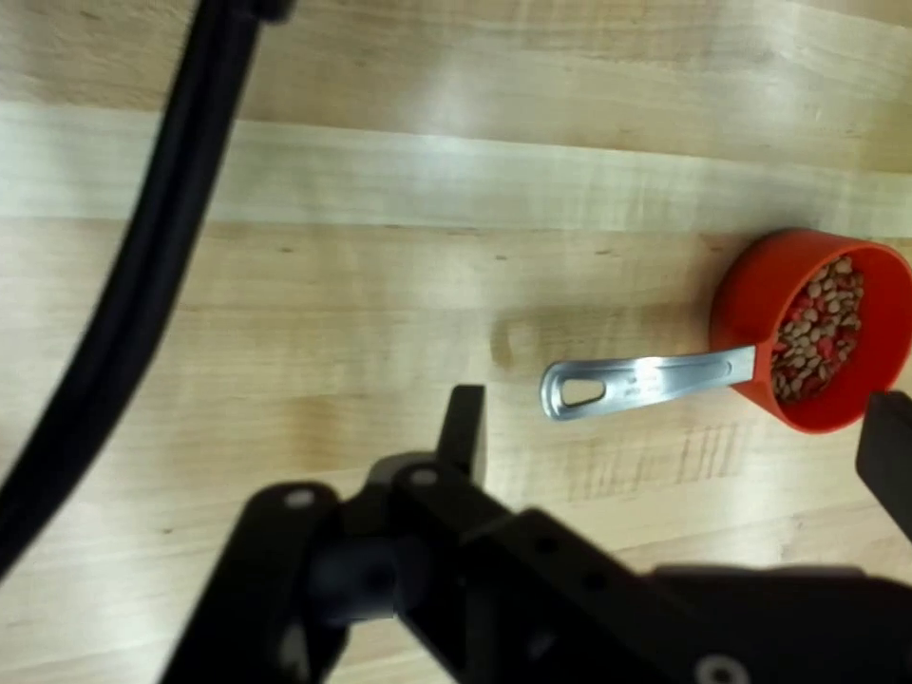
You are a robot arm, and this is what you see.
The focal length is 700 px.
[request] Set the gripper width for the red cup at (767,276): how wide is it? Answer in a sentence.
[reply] Edge to edge, the red cup at (767,276) spans 8 centimeters.
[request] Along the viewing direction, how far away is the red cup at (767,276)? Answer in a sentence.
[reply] The depth of the red cup at (767,276) is 24 centimeters.
